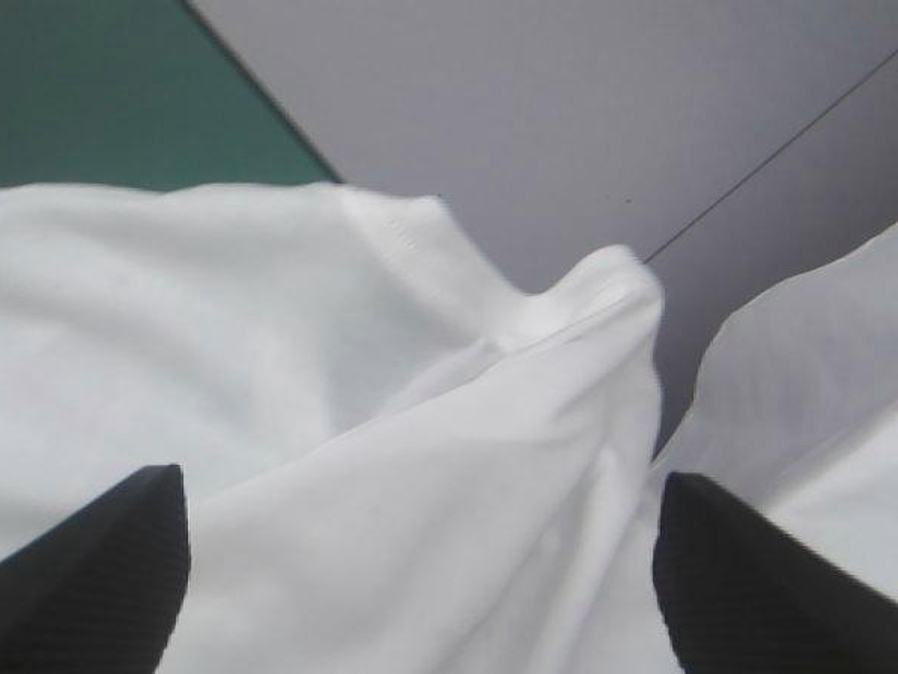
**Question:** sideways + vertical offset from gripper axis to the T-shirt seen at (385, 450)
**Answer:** 1.2 centimetres to the left; 5.5 centimetres down.

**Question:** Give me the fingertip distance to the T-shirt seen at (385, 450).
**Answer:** Roughly 13.0 centimetres.

